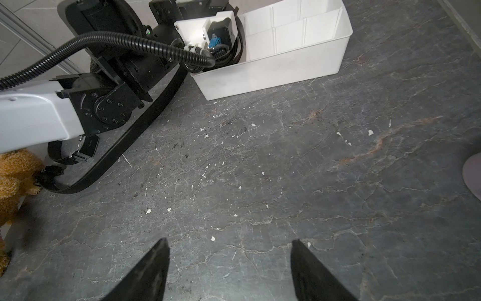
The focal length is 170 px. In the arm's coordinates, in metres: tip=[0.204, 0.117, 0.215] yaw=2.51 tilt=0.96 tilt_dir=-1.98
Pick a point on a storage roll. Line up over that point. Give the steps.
Storage roll: at (273, 70)
Going straight down, the gripper lands at: (271, 244)
Error right in the image ~ 0.038 m
Error up in the image ~ 0.297 m
Image right, in the arm's axes = (cos(yaw), sin(yaw)) = (cos(2.51), sin(2.51)) = (-0.807, 0.590)
Image up, in the arm's axes = (-sin(yaw), cos(yaw)) = (-0.590, -0.807)
Move = error right * image right + error up * image up = 0.038 * (-0.807, 0.590) + 0.297 * (-0.590, -0.807) = (-0.206, -0.217) m
Target = tip + move = (0.204, 0.117) + (-0.206, -0.217) = (-0.002, -0.100) m
Length of the move = sqrt((-0.206)**2 + (-0.217)**2) = 0.299 m
Lined up before the move (within 0.02 m)? 0.299 >= 0.02, so no
